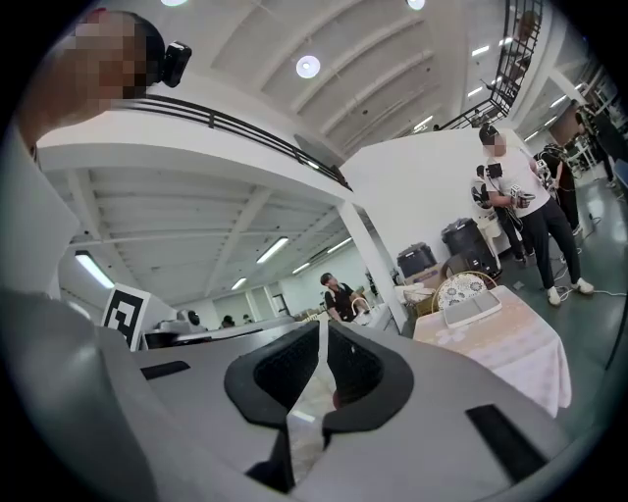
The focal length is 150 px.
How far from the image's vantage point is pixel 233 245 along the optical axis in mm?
2299

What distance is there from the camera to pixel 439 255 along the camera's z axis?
223.6cm

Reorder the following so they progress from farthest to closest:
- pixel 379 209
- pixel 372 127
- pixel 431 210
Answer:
pixel 372 127 → pixel 379 209 → pixel 431 210

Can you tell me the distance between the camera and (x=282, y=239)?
267.7 centimetres

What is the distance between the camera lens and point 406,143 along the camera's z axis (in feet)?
7.86

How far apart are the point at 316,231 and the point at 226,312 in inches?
156.84

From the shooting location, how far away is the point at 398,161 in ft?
8.34

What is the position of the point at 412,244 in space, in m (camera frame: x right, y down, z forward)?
(1.770, -0.102, 2.536)

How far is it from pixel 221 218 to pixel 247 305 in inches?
158.51

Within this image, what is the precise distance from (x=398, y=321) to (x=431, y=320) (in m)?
1.44

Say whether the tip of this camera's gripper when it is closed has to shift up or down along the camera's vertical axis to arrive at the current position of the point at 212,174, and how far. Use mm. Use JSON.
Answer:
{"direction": "up", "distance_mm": 684}

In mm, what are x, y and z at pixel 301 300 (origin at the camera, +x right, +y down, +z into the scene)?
(-675, 1957, 5523)

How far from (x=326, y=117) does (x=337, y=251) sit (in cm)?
472.9

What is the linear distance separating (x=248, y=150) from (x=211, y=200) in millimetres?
798

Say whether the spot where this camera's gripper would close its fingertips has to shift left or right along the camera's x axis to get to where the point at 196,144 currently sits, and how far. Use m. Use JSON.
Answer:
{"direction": "left", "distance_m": 0.903}

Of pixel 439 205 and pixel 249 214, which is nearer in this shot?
pixel 249 214

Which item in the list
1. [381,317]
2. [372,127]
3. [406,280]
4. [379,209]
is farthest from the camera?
[372,127]

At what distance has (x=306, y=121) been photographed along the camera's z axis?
12.669ft

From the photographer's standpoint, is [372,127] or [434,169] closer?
[434,169]

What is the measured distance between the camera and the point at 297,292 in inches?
219.00

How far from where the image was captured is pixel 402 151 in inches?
97.10

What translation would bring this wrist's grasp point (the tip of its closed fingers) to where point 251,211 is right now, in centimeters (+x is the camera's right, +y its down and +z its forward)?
(-86.3, -55.3, 167.1)

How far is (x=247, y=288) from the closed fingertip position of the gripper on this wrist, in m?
5.66

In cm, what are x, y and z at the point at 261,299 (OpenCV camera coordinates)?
(-210.4, 181.1, 504.5)

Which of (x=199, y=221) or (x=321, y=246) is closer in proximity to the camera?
(x=199, y=221)

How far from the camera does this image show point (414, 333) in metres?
0.71

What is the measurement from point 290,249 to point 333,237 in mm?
1478
